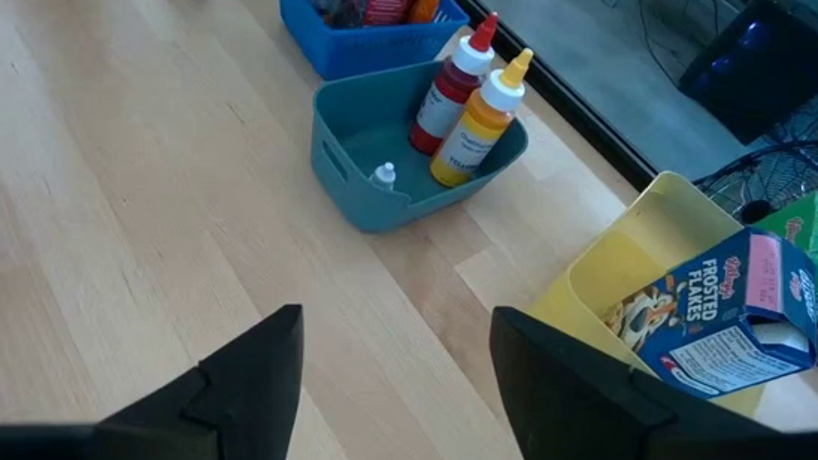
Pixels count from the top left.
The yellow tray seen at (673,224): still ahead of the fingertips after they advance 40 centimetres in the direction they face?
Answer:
no
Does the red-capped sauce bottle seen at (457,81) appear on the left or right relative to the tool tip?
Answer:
right
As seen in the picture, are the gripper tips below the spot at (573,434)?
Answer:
no
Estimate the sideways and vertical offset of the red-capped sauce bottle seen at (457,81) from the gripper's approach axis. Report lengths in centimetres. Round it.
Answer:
right by 6 centimetres / up by 4 centimetres
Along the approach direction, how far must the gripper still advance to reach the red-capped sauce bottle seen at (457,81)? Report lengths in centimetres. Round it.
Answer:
28 centimetres
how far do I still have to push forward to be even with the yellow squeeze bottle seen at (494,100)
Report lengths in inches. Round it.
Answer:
10 inches
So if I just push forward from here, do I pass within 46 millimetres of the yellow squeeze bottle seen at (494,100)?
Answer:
no
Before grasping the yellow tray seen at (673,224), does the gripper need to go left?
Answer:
no
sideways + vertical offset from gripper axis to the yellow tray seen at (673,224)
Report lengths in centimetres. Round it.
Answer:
right by 25 centimetres / down by 7 centimetres
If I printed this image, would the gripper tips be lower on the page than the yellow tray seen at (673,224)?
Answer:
yes
